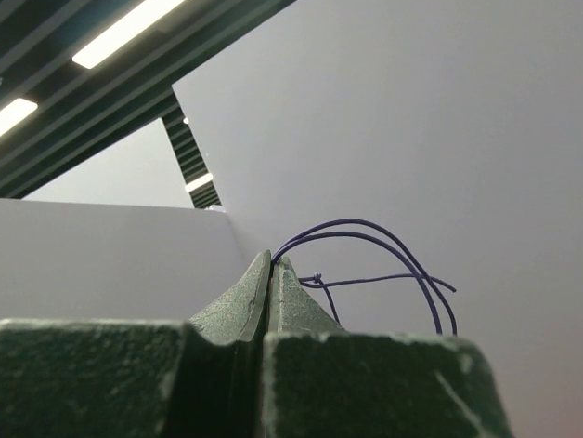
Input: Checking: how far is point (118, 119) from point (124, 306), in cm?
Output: about 234.4 cm
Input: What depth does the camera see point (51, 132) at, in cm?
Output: about 257.4 cm
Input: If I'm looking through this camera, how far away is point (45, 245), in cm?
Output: about 41.5 cm
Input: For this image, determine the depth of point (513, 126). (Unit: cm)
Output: about 62.4 cm
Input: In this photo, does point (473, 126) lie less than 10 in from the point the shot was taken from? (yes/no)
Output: no
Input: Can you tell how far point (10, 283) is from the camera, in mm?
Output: about 366 mm
